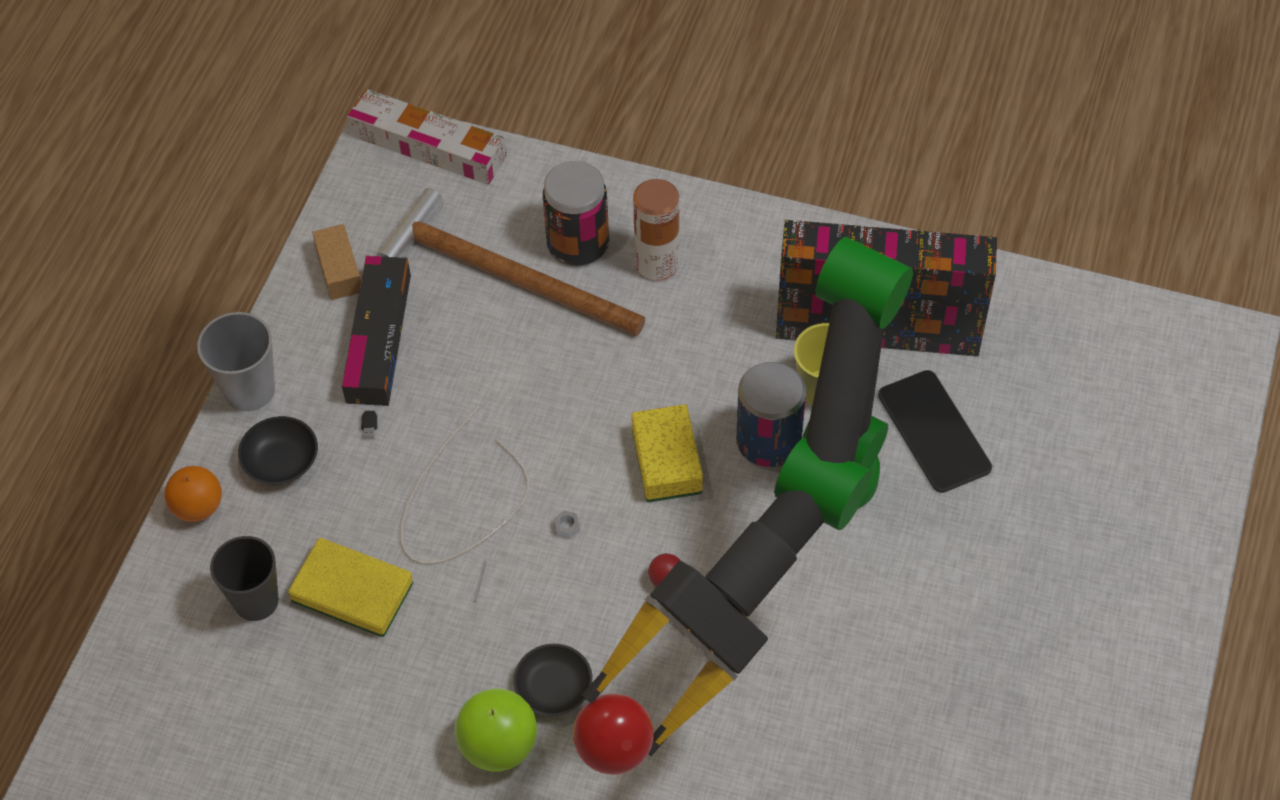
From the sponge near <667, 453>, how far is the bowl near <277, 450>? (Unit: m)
0.44m
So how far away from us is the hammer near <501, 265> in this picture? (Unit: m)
2.50m
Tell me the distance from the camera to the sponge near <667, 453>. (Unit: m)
2.34m
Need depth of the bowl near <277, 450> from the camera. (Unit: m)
2.39m
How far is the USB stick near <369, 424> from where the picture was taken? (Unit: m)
2.40m
